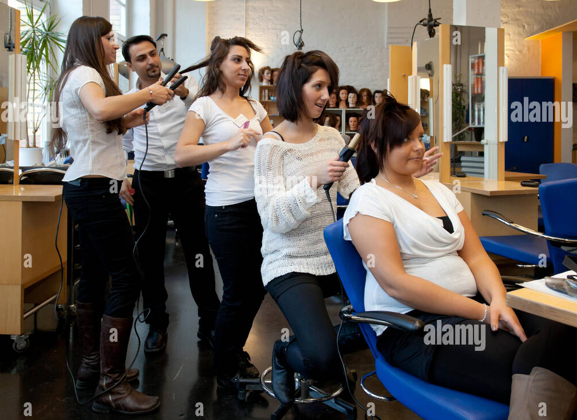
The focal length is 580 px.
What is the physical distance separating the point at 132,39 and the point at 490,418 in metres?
2.49

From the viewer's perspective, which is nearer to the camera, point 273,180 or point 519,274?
point 273,180

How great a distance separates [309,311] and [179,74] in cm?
129

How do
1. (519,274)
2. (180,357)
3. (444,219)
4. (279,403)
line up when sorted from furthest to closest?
(519,274) → (180,357) → (279,403) → (444,219)

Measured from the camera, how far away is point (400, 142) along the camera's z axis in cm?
190

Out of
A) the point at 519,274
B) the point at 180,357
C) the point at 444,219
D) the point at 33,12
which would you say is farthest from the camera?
the point at 33,12

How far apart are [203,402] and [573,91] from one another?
8.98 metres

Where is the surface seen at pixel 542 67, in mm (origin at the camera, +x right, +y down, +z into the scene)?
(3630, -2031, 8372)

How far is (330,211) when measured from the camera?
221 centimetres

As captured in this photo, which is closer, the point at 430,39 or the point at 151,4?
the point at 430,39

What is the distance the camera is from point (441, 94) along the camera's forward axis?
449 centimetres

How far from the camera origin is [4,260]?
314cm

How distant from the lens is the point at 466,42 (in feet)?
15.2

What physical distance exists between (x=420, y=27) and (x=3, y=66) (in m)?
8.72

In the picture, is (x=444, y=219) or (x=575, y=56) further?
(x=575, y=56)

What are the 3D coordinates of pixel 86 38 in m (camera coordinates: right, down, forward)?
(-0.81, -0.69, 2.34)

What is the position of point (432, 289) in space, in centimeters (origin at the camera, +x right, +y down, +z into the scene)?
(42, 23, 172)

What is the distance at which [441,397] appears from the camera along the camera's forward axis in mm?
1500

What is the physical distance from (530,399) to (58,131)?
216cm

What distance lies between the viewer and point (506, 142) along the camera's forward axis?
8465 millimetres

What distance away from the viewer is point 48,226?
11.6 feet

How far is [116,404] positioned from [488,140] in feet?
11.7

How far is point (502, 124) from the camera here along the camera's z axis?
4.59m
